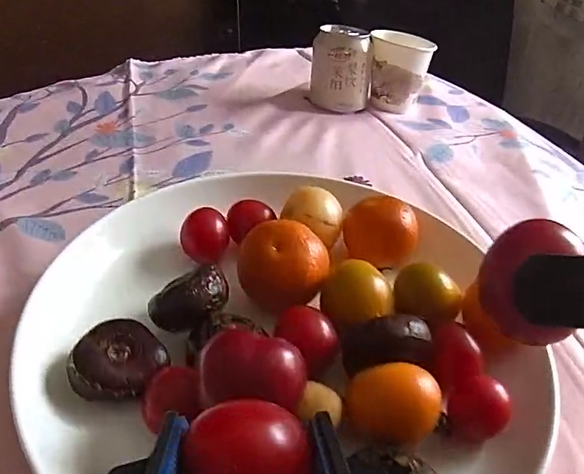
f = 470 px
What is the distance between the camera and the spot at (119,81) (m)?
0.527 metres

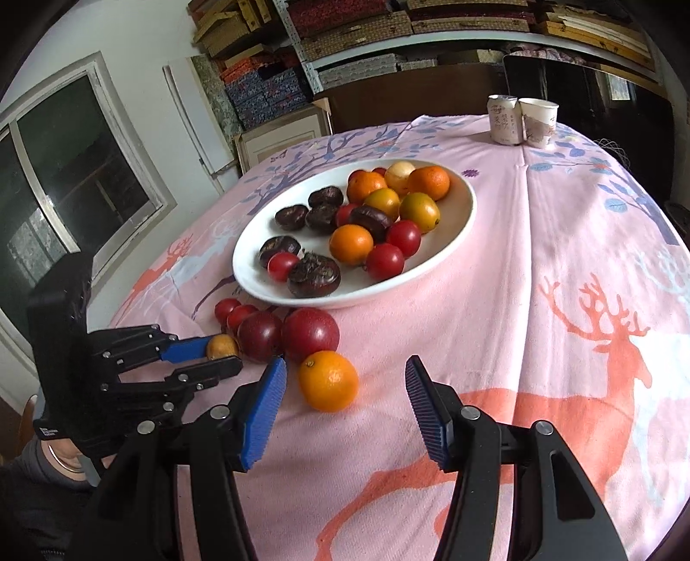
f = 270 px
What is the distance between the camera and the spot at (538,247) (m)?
0.186 metres

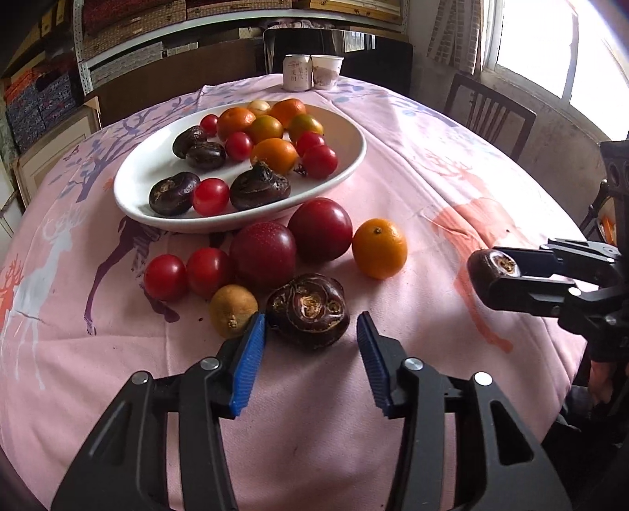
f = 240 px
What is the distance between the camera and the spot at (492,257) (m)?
0.108 metres

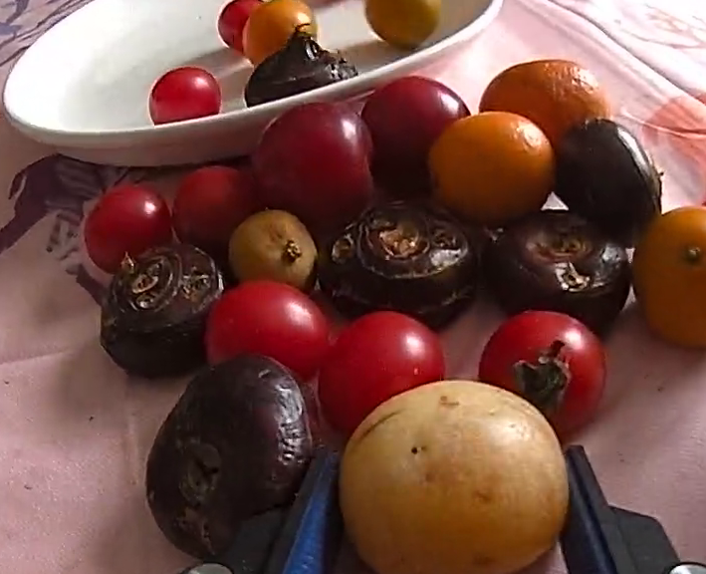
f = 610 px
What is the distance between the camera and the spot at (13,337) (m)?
0.191 metres

